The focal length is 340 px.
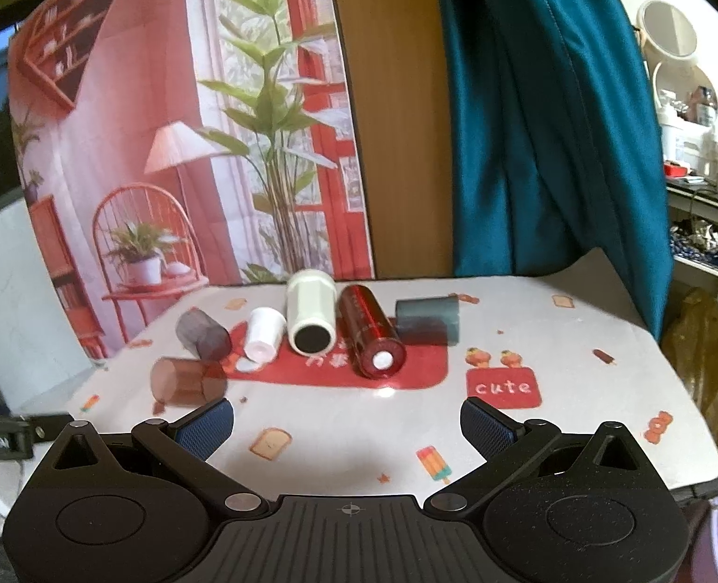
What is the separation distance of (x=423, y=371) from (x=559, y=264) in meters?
0.39

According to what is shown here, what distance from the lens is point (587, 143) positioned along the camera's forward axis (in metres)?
0.38

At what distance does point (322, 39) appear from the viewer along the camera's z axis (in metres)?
0.69

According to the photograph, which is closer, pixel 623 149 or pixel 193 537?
pixel 193 537

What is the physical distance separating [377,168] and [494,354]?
52.3 cm

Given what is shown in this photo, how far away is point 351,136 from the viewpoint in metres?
0.81

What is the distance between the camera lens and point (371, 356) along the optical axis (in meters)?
0.43

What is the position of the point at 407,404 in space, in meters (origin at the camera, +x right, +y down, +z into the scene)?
(0.057, 0.132, 0.393)

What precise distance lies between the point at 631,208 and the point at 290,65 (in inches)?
30.69

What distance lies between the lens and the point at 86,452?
0.204ft

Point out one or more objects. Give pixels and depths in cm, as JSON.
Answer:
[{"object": "tall cream cup", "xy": [312, 311], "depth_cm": 48.7}, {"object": "brown translucent cup", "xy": [188, 381], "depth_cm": 41.2}, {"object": "blue-grey cup", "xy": [428, 318], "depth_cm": 46.8}, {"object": "small white cup", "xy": [264, 334], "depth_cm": 48.9}, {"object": "teal curtain", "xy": [551, 140], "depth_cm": 44.3}, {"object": "red cup", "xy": [371, 334], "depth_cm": 43.5}]

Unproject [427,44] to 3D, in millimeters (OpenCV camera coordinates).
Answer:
(134, -478, 541)

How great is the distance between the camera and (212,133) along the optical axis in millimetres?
790

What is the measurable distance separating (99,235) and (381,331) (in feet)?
3.34

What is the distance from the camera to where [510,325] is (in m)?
0.51

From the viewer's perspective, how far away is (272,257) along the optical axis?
94.8 cm

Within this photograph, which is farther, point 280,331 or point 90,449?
point 280,331

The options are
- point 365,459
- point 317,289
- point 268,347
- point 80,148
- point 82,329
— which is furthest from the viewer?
point 82,329
